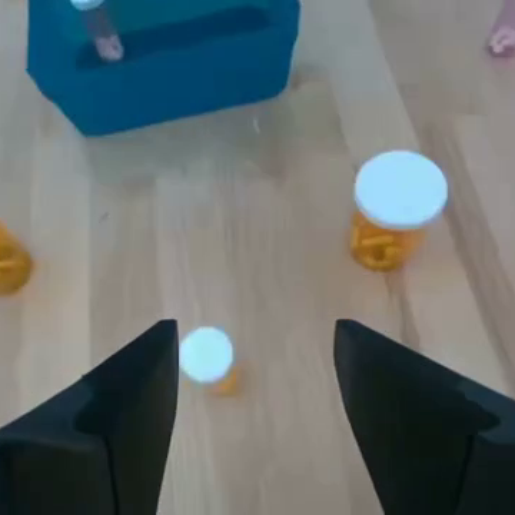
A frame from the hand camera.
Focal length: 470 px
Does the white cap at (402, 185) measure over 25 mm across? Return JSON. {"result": true}
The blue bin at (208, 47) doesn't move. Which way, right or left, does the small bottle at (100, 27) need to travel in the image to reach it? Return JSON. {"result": "right"}
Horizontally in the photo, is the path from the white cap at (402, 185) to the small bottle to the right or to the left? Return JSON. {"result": "left"}
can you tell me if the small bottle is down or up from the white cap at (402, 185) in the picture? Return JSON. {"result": "up"}
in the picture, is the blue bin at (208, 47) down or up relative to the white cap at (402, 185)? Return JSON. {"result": "up"}
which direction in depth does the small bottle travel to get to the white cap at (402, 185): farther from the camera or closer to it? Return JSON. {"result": "closer"}
